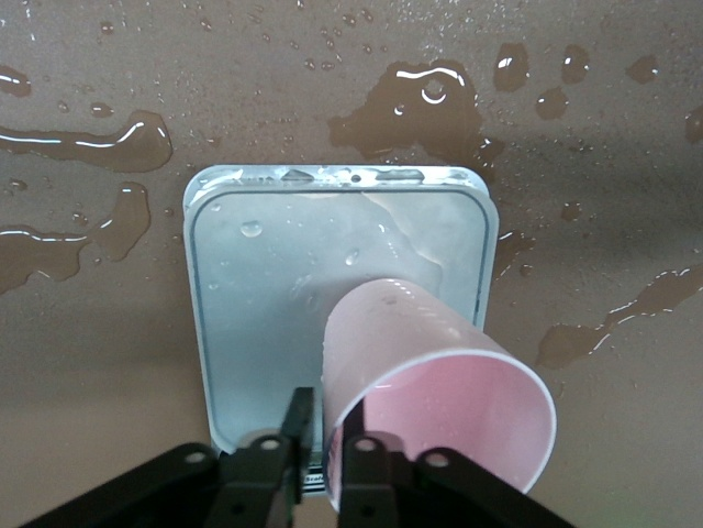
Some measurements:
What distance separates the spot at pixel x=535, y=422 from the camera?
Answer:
15.5cm
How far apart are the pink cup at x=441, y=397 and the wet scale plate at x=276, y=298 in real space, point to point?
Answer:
8.9cm
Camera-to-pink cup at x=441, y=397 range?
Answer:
19.7cm
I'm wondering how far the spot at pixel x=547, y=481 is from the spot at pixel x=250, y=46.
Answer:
34.7cm
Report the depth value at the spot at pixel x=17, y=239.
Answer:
20.8cm
